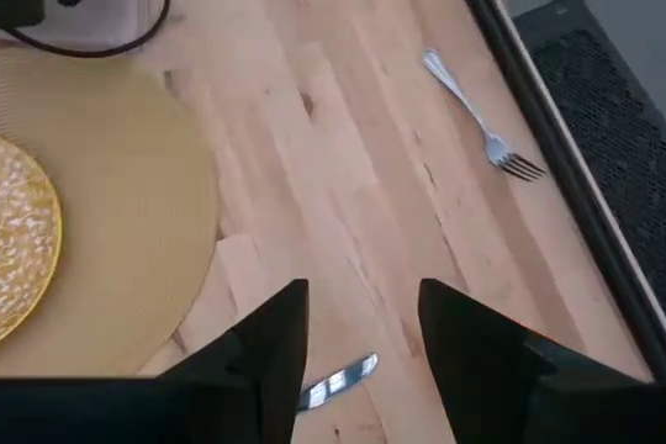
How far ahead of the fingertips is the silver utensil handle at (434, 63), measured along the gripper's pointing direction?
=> ~389 mm
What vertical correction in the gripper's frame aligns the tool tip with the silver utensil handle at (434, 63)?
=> up by 69 mm
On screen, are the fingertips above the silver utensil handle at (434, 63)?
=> no
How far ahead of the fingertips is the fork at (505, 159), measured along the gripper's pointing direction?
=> ~332 mm
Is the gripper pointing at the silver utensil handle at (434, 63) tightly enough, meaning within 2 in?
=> no
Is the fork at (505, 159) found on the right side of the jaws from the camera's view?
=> yes
